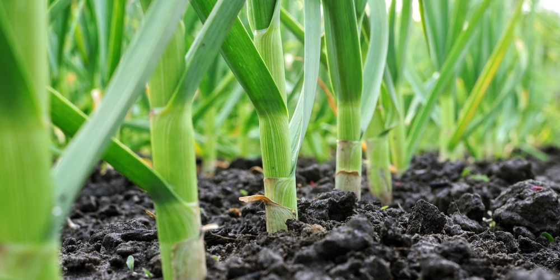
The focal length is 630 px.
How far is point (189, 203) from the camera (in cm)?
25.5
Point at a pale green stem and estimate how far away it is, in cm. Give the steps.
Location: (278, 170)
Endpoints: (273, 116), (282, 228)
Size in pixels = √((282 - 273)² + (228 - 116)²) = 112 px
True size ≈ 5.5 cm
Depth = focal length · true size / size in pixels = 630 · 5.5 / 112 = 30.9 cm
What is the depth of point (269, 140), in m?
0.304
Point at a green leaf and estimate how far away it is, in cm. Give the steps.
Location: (113, 151)
Endpoints: (48, 89), (170, 196)
Size in pixels = √((170 - 48)² + (196 - 89)²) = 162 px
True size ≈ 6.2 cm
Depth = focal length · true size / size in pixels = 630 · 6.2 / 162 = 24.1 cm
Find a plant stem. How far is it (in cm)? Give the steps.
Location: (379, 168)
Endpoints: (376, 137), (383, 204)
Size in pixels = √((383 - 376)² + (204 - 137)²) = 67 px
True size ≈ 4.8 cm
Depth = focal length · true size / size in pixels = 630 · 4.8 / 67 = 45.1 cm
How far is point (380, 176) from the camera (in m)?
0.443
